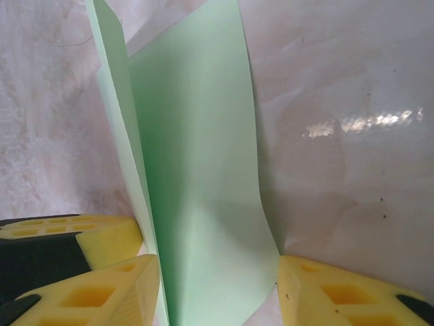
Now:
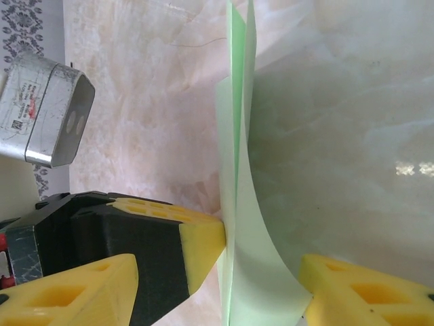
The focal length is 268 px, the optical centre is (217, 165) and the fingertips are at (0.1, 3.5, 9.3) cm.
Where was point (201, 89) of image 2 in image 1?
[94, 91]
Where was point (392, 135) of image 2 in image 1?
[268, 111]
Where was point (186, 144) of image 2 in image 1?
[96, 152]
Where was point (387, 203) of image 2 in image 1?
[277, 182]
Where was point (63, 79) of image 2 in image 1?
out of view
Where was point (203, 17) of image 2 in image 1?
[77, 11]
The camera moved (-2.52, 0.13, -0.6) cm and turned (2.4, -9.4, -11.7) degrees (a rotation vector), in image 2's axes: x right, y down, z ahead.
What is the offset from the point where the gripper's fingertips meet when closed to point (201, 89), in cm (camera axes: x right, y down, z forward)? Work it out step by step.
Same point in image 1: (94, 91)
Lens distortion: small
Without the rotation = (94, 91) rotated by (-2.4, 9.4, 11.7) degrees = (160, 89)
Disparity in x = 160 - 201 = -41 px
Pixels from centre = 160 - 217 = -57 px
Depth = (focal length · move right - pixels from centre · move ahead) / disparity = (268 · (-2.52) - (-57) · (-0.6)) / (-41) = (-675.36 - 34.2) / (-41) = -709.56 / (-41) = 17.3 cm
Right of the camera = (x - centre x) · depth / focal length = (201 - 217) · 17.3 / 268 = -1.0 cm
Down from the camera = (y - centre y) · depth / focal length = (89 - 165) · 17.3 / 268 = -4.9 cm
From the fingertips = (right, down, depth) - fingertips = (-1.0, -4.9, 17.3) - (0.1, 3.5, 9.3) = (-1.1, -8.4, 8.0) cm
Would closing now pinch that exact spot? no
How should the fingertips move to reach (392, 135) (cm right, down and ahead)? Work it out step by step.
Same point in image 1: (268, 111)
Lens distortion: small
Without the rotation = (268, 111) rotated by (-2.4, 9.4, 11.7) degrees = (324, 137)
Disparity in x = 324 - 392 = -68 px
Pixels from centre = 324 - 217 = 107 px
Depth = (focal length · move right - pixels from centre · move ahead) / disparity = (268 · (-2.52) - 107 · (-0.6)) / (-68) = (-675.36 - (-64.2)) / (-68) = -611.16 / (-68) = 9.0 cm
Right of the camera = (x - centre x) · depth / focal length = (392 - 217) · 9.0 / 268 = 5.9 cm
Down from the camera = (y - centre y) · depth / focal length = (135 - 165) · 9.0 / 268 = -1.0 cm
From the fingertips = (right, down, depth) - fingertips = (5.9, -1.0, 9.0) - (0.1, 3.5, 9.3) = (5.8, -4.5, -0.3) cm
Would closing now pinch that exact spot? no
